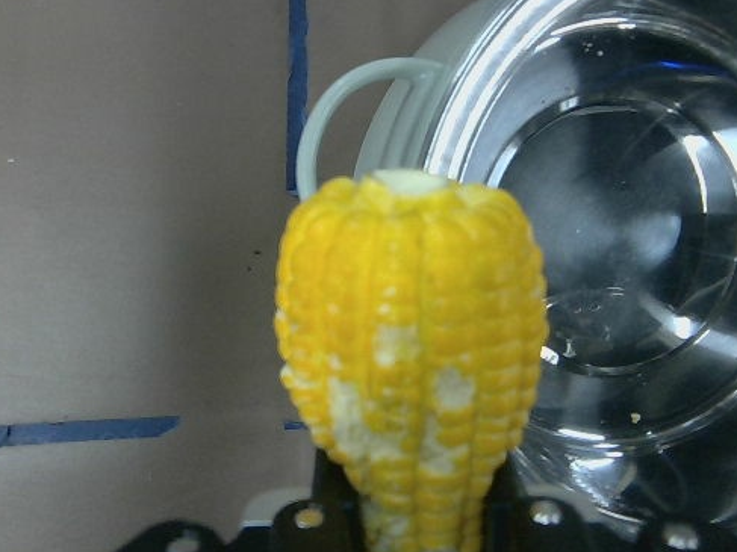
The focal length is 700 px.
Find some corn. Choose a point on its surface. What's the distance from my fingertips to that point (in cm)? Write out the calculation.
Where the fingertips would meet: at (404, 457), depth ≈ 16.0 cm
Corn: at (413, 341), depth ≈ 12.1 cm
Forward = object depth - fingertip depth = 12.1 - 16.0 = -3.9 cm
Right of the fingertips ≈ -0.1 cm
Down from the fingertips ≈ -3.5 cm
Straight-line distance = sqrt(forward^2 + right^2 + down^2) = sqrt((-3.9)^2 + (-0.1)^2 + (-3.5)^2) = 5.2 cm
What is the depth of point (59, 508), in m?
0.341
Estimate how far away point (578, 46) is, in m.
0.318
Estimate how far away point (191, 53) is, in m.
0.340
